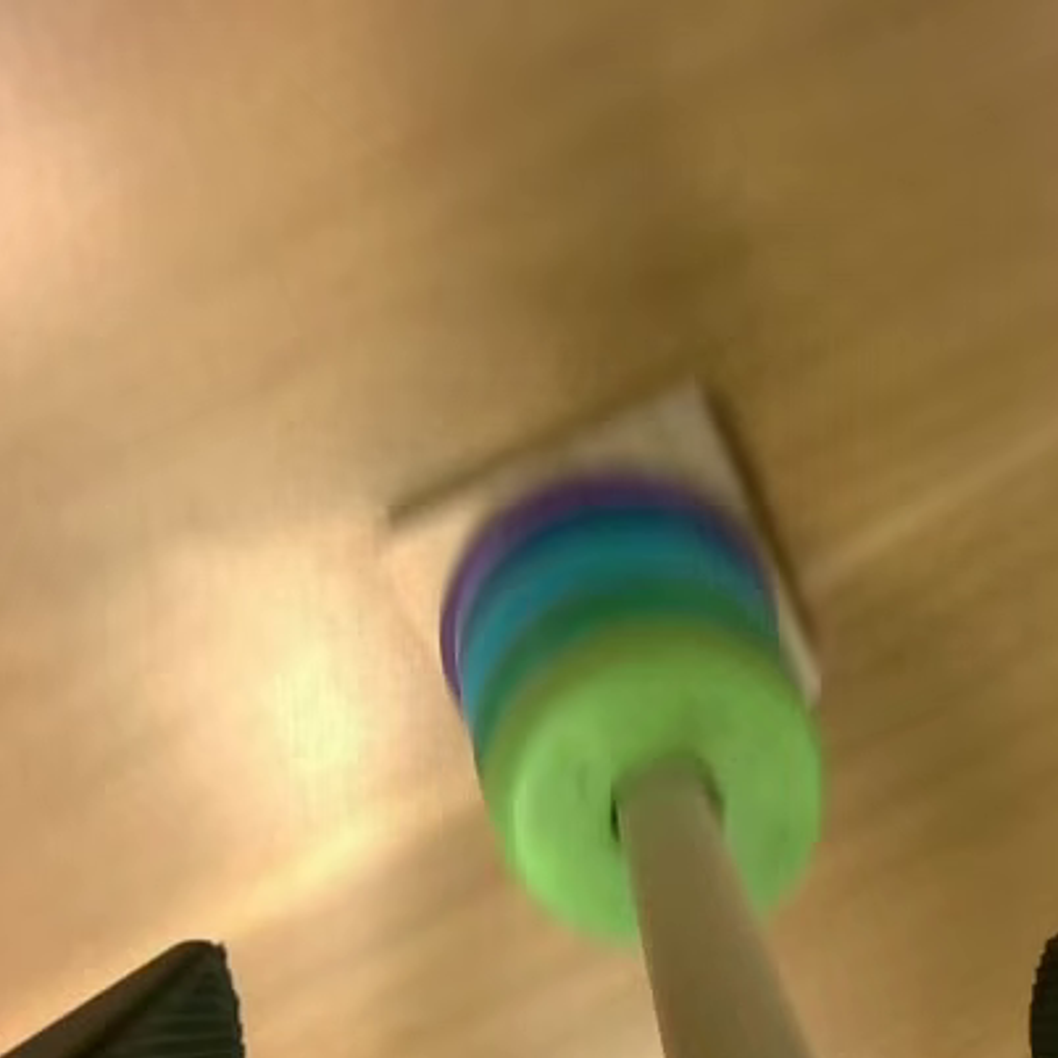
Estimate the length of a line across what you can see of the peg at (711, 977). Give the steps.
Physical span: about 1.4 cm
Endpoints: (654, 995), (773, 959)
Span in pixels = sqrt((773 - 654)^2 + (995 - 959)^2) = 124 px
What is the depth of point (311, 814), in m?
0.280
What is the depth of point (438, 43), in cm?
22.7
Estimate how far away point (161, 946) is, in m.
0.287
